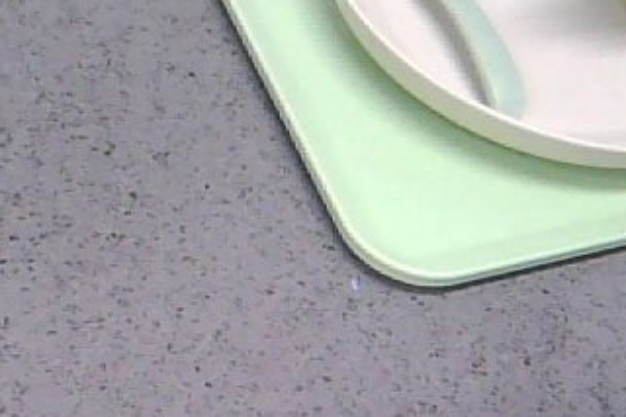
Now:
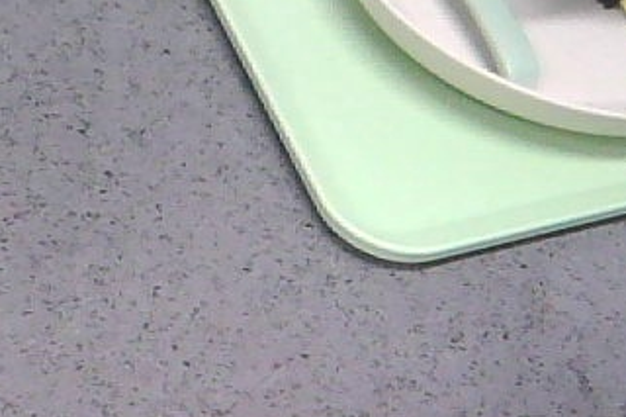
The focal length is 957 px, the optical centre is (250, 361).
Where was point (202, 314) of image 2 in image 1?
[225, 336]
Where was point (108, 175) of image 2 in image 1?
[133, 196]
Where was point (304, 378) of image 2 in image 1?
[325, 401]
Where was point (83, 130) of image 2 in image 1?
[108, 152]
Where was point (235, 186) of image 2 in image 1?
[258, 209]
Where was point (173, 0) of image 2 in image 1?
[198, 24]
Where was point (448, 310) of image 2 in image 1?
[470, 335]
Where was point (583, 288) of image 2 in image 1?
[605, 315]
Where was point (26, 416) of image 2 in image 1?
out of view
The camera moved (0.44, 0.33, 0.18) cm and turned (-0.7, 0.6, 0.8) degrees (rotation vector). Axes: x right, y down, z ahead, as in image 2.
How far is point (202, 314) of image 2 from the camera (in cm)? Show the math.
In image 1: (225, 336)
Lens distortion: small
With the camera's turn undone = (225, 336) rotated by (0.7, -0.6, -0.8) degrees = (215, 325)
Parallax in x = 215 − 202 = 13 px
Pixels from centre = 215 − 250 = -35 px
Depth = (focal length × move right − pixels from centre × move ahead) ÷ parallax = (957 × 0.44 − (-35) × 0.18) ÷ 13 = (421.08 − (-6.3)) ÷ 13 = 427.38 ÷ 13 = 32.9 cm
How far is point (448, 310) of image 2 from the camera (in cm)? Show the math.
In image 1: (470, 335)
Lens distortion: small
With the camera's turn undone = (470, 335) rotated by (0.7, -0.6, -0.8) degrees = (459, 320)
Parallax in x = 459 − 448 = 11 px
Pixels from centre = 459 − 250 = 209 px
Depth = (focal length × move right − pixels from centre × move ahead) ÷ parallax = (957 × 0.44 − 209 × 0.18) ÷ 11 = (421.08 − 37.62) ÷ 11 = 383.46 ÷ 11 = 34.9 cm
